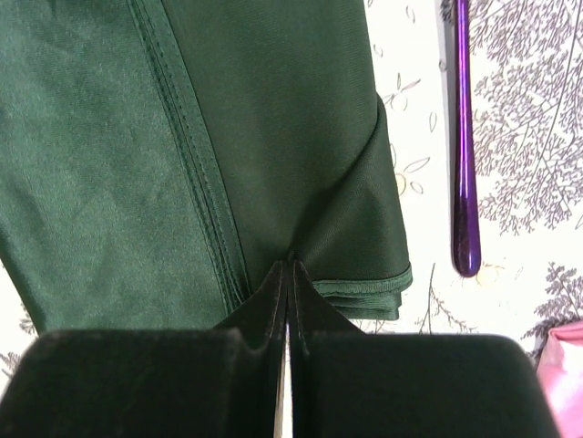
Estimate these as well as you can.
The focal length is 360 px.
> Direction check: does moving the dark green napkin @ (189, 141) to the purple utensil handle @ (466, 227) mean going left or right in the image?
right
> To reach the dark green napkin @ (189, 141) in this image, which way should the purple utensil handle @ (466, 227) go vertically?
up
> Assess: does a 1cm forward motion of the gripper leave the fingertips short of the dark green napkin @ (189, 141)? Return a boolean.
true
